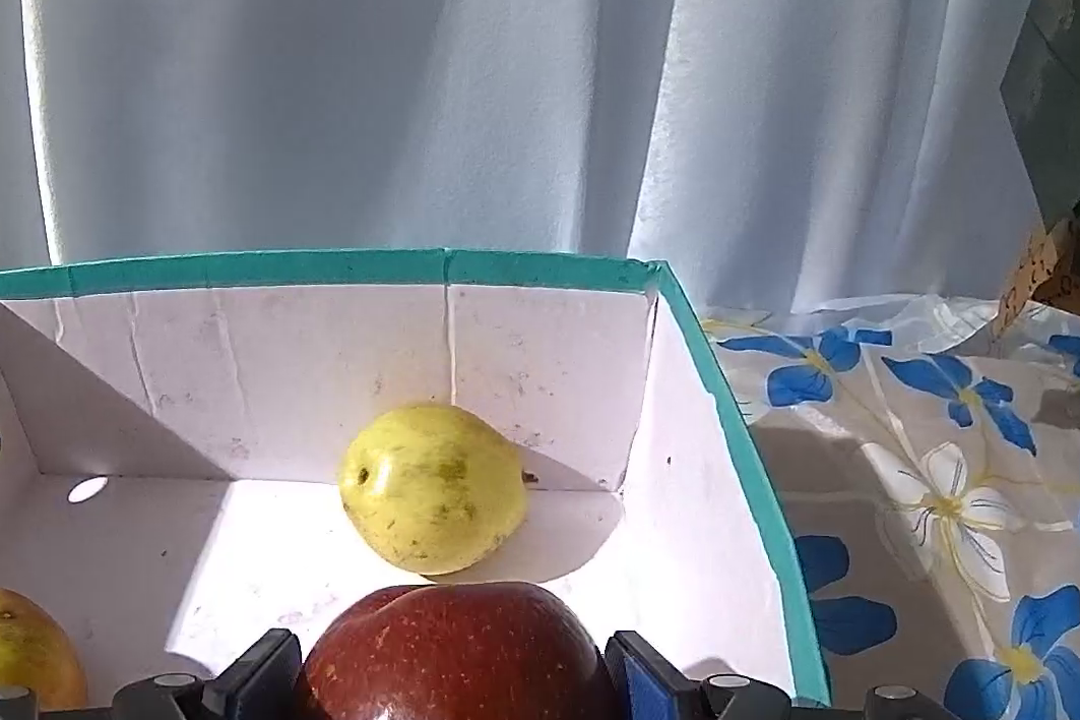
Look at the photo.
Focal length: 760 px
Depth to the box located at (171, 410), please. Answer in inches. 12.1 in
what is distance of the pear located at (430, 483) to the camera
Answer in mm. 255 mm
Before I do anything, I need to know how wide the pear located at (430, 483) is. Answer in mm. 63 mm
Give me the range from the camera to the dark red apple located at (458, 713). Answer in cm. 10.5 cm
